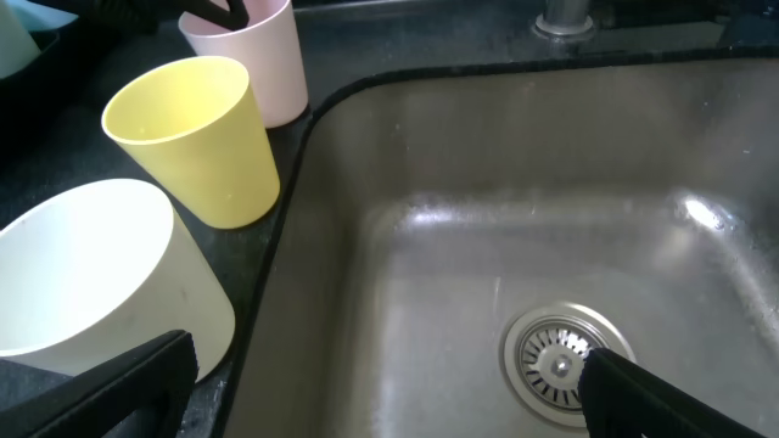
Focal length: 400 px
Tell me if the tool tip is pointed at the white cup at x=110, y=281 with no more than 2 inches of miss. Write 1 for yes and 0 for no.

0

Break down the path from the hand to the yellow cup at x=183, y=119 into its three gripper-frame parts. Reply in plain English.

5.1 inches to the left, 0.5 inches up and 6.7 inches forward in the hand's frame.

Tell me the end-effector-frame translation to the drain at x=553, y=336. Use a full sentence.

You'd move 6.1 inches to the right, 8.1 inches down and 8.5 inches forward.

